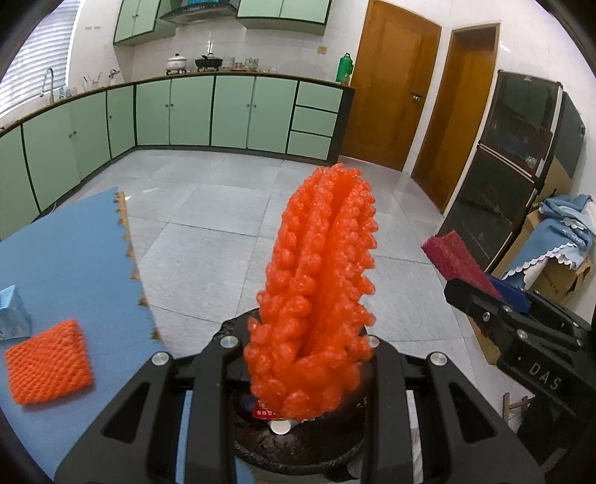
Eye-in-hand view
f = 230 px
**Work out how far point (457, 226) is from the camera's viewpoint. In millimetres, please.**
1093mm.

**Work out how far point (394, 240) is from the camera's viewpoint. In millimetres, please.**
1274mm.

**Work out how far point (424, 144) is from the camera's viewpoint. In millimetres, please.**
2142mm.

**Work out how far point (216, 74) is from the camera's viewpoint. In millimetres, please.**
1471mm.

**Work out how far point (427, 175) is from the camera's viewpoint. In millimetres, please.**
2328mm.

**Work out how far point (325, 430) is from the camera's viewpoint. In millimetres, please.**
367mm.

